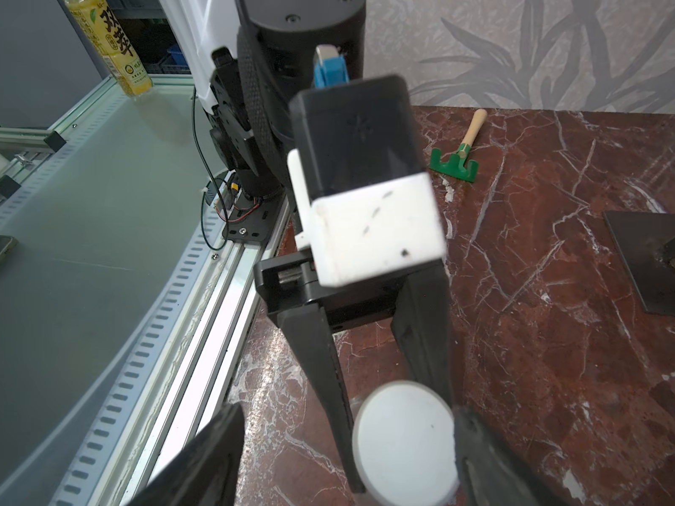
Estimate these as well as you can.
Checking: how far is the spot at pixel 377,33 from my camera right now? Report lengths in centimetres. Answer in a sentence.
The camera is separated from the spot at pixel 377,33 by 55.3 centimetres.
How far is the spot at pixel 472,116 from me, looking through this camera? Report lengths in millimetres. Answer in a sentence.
Looking through the camera, the spot at pixel 472,116 is about 532 millimetres away.
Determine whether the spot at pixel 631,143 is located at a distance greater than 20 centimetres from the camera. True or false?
true
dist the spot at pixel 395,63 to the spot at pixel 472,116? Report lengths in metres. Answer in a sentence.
Between the spot at pixel 395,63 and the spot at pixel 472,116, the distance is 0.191 metres.
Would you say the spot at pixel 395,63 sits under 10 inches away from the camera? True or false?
false
